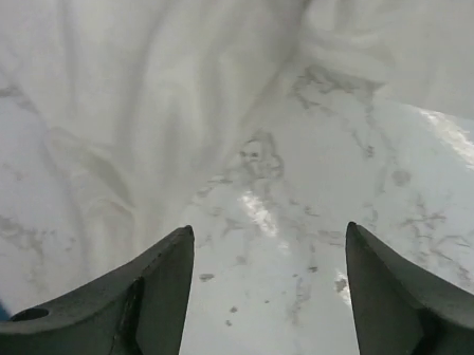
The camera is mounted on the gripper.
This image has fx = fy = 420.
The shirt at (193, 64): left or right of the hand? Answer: Easy: left.
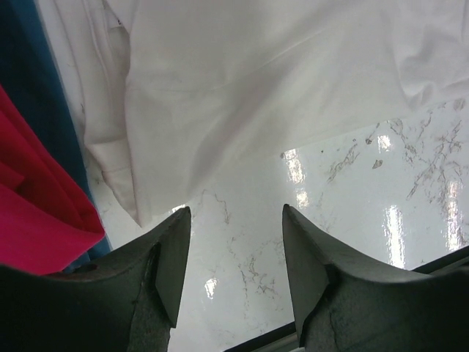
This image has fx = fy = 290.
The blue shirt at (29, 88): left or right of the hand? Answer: Easy: left.
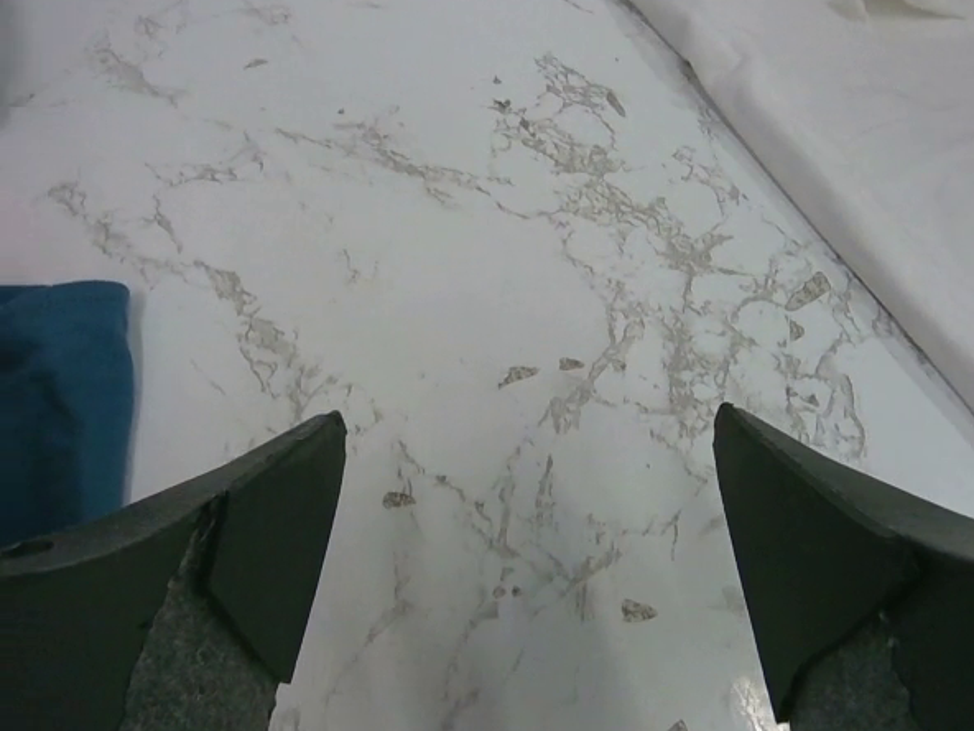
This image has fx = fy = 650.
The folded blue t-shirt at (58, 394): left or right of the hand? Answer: Easy: left.
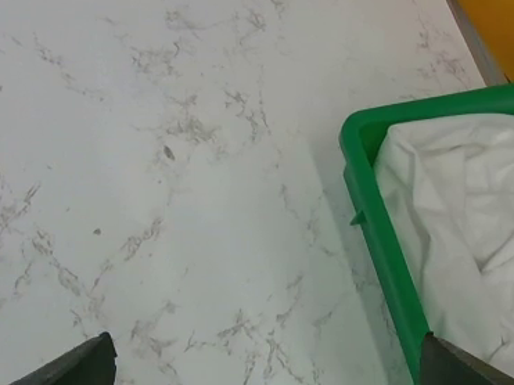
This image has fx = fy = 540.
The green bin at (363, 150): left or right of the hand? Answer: Easy: right.
